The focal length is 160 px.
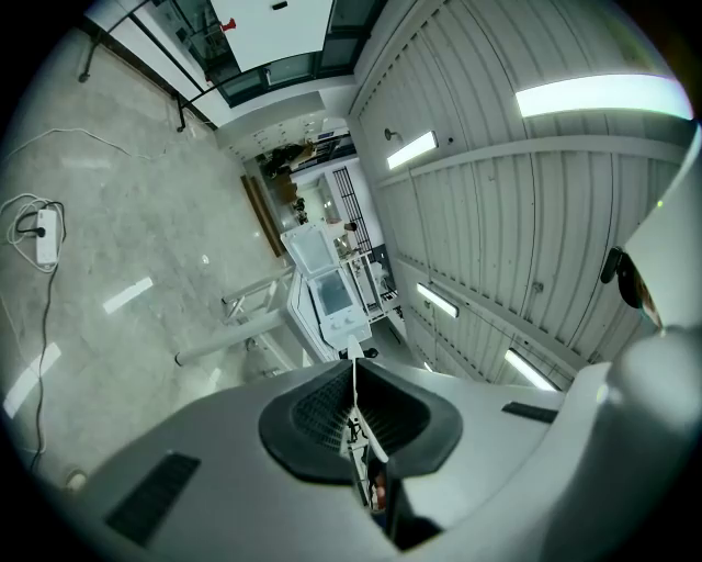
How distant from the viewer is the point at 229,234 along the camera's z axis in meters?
1.721

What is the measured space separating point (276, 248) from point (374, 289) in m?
2.578

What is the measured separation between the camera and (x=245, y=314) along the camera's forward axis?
1.147 metres

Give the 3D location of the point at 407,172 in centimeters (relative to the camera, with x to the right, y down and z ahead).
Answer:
(92.4, -179.0, 243.7)

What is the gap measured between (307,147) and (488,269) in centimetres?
473.8

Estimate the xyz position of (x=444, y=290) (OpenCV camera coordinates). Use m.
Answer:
(1.862, 0.239, 3.082)

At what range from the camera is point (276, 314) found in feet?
2.064

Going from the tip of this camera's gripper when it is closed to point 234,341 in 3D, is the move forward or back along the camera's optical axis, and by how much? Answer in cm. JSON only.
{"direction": "forward", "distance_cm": 50.2}

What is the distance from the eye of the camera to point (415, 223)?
321.7 cm

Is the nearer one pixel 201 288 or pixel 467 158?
pixel 201 288

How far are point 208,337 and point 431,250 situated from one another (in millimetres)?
3507

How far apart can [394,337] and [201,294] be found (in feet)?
14.515

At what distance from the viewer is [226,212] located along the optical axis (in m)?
1.779

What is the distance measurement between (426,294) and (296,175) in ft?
14.289

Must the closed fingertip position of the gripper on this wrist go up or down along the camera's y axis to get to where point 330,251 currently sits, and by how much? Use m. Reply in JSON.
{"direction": "up", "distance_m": 0.213}

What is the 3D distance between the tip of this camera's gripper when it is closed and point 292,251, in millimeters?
859

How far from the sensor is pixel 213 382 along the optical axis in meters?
0.739

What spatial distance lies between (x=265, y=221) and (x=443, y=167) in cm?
327.2

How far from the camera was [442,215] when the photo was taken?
2381mm

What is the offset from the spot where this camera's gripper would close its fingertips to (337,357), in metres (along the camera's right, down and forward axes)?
(-0.104, 0.437, 0.856)

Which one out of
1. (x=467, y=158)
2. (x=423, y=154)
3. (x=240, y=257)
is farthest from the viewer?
(x=423, y=154)

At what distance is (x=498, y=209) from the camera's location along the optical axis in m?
1.427

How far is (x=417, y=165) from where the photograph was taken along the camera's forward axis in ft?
7.721

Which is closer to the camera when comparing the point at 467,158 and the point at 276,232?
the point at 467,158

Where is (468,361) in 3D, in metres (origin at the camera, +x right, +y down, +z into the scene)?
(2.585, 1.855, 2.999)

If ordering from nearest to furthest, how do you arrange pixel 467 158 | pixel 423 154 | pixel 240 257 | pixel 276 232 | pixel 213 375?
pixel 213 375, pixel 467 158, pixel 240 257, pixel 423 154, pixel 276 232

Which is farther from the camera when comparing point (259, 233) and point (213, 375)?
point (259, 233)
